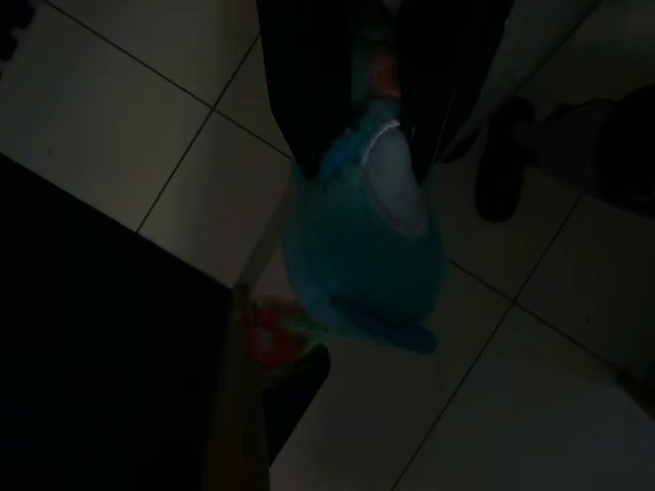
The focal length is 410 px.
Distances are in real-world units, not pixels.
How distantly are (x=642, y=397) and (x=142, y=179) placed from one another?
98.6cm

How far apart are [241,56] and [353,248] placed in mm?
736

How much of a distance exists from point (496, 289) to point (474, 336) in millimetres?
95

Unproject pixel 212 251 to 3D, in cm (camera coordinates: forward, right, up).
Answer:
(73.0, -20.7, 0.4)

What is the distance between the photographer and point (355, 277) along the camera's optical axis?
3.09 inches

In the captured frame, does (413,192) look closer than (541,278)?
Yes

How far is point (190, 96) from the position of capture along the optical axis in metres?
0.71

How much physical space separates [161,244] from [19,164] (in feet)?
0.93

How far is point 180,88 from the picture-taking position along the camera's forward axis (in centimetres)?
71.1

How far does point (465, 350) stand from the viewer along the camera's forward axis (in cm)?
75.8

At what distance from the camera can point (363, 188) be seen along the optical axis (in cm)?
7.7

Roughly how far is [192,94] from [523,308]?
715mm

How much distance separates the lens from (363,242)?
7.9cm

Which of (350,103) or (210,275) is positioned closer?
(350,103)

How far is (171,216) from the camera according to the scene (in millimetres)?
724

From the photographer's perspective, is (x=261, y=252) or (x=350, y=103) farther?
(x=261, y=252)

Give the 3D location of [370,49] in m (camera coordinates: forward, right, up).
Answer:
(0.073, 0.008, 0.037)

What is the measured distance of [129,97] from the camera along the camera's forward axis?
71.0 centimetres

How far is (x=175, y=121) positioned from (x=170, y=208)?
15.4 cm

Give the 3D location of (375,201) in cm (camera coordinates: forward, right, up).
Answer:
(7.8, 0.9, 1.0)

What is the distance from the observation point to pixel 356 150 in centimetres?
7.6
